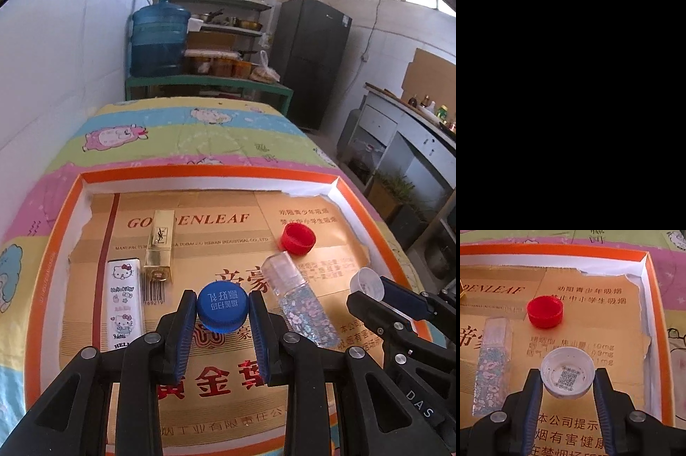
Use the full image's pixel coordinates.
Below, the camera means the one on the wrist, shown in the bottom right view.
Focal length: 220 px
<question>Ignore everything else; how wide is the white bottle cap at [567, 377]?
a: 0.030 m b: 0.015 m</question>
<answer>a</answer>
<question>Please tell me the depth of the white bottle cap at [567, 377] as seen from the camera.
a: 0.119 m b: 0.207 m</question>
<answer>a</answer>
